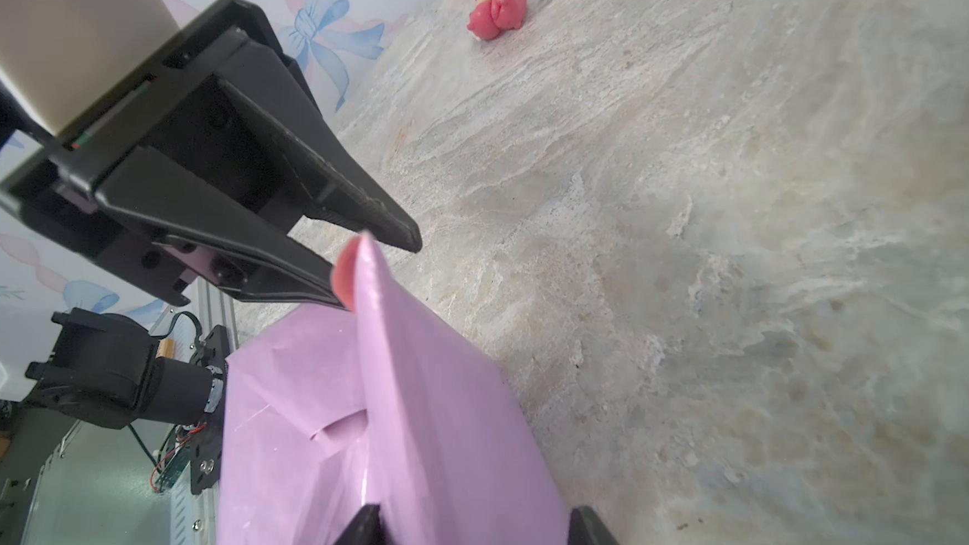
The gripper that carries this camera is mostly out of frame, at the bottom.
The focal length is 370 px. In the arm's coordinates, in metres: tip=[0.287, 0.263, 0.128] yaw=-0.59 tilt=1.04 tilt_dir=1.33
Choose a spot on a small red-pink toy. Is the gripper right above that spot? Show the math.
Small red-pink toy: pixel (499, 12)
Going straight down, the gripper lands at: (473, 527)
Gap right in the image: about -0.020 m (measured in the arm's xy plane; from this camera angle, the point appears right of the landing spot)
Gap up in the image: about 0.403 m
Image right, in the arm's axes = (cos(yaw), sin(yaw)) = (cos(-0.59), sin(-0.59)) = (0.831, -0.556)
Image up, in the arm's axes = (-sin(yaw), cos(yaw)) = (0.556, 0.831)
Move = gap right * image right + gap up * image up = -0.020 * (0.831, -0.556) + 0.403 * (0.556, 0.831) = (0.207, 0.346) m
Target = tip + move = (0.287, 0.263) + (0.207, 0.346) = (0.494, 0.609) m
Distance to move = sqrt(0.207^2 + 0.346^2) = 0.403 m
Lined up (within 0.02 m)? 0.403 >= 0.02, so no
